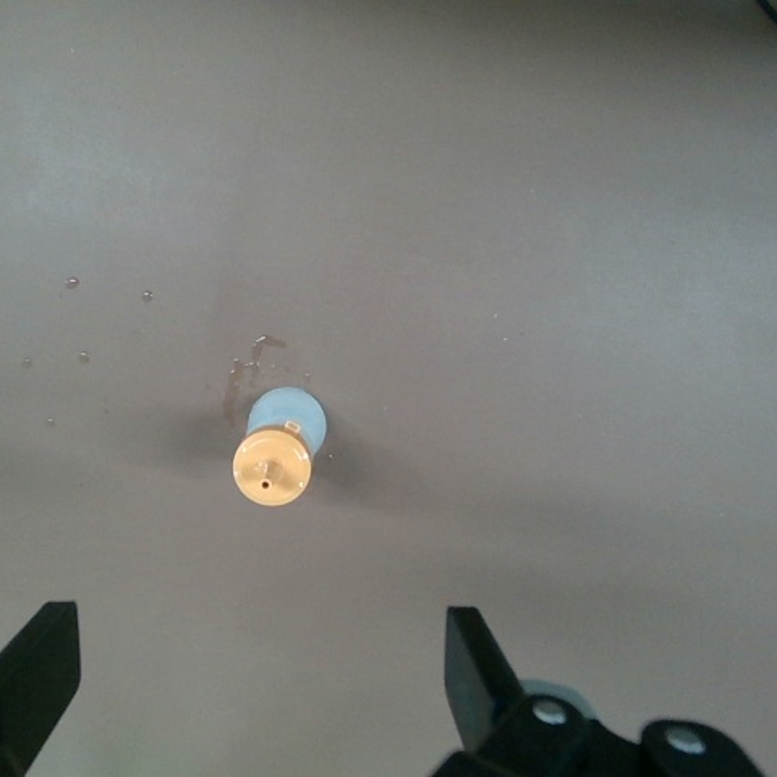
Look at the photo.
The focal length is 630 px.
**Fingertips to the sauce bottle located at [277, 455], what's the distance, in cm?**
25.7

